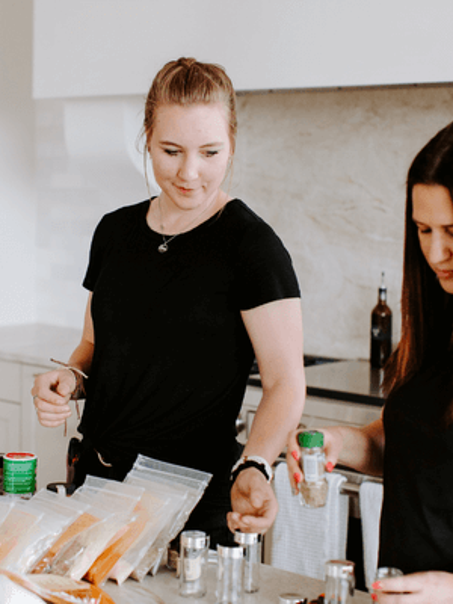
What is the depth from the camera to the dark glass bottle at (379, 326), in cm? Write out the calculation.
Edges: (381, 273), (380, 368)
Real size across the view ≈ 31.4 cm
Apparent size = √((381 - 380)² + (368 - 273)²) = 95 px
Focal length ≈ 930 px
Distance = focal length · real size / apparent size = 930 · 31.4 / 95 = 307.4 cm
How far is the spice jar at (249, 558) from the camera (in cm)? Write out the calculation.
Edges: (247, 532), (250, 593)
Real size across the view ≈ 8.8 cm
Apparent size = √((250 - 247)² + (593 - 532)²) = 61 px
Distance = focal length · real size / apparent size = 930 · 8.8 / 61 = 134.2 cm
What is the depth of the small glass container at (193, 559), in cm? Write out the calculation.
Edges: (194, 530), (190, 596)
Real size across the view ≈ 9.5 cm
Apparent size = √((194 - 190)² + (596 - 530)²) = 66 px
Distance = focal length · real size / apparent size = 930 · 9.5 / 66 = 133.9 cm
